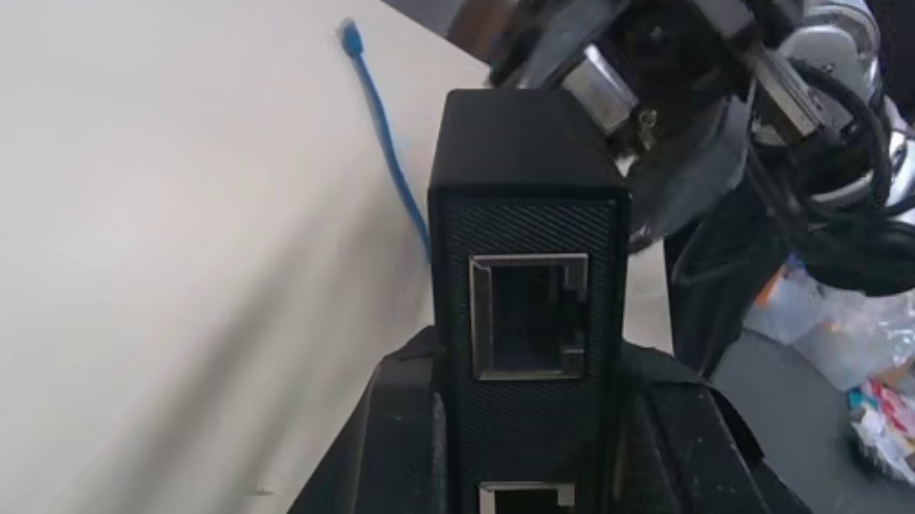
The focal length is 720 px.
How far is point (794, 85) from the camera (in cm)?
17.7
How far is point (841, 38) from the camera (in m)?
0.256
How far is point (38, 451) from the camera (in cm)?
18.9
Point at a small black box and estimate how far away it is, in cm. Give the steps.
Location: (526, 194)
Edge pixels: (443, 350), (618, 350)
Span in the image = 618 - 443 = 175 px
Real span: about 2.0 cm
Depth = focal length * real span / span in the image = 720 * 2.0 / 175 = 8.2 cm
